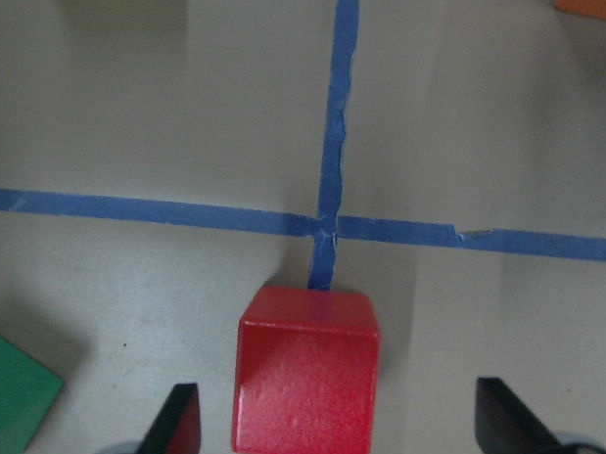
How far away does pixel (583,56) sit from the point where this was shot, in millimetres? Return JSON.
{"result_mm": 184}
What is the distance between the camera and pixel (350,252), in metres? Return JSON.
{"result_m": 0.198}
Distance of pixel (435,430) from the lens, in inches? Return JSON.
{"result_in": 8.1}
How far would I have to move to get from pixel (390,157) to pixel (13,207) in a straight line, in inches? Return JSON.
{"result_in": 6.7}
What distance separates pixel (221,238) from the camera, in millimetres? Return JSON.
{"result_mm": 201}
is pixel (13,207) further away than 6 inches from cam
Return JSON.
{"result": true}
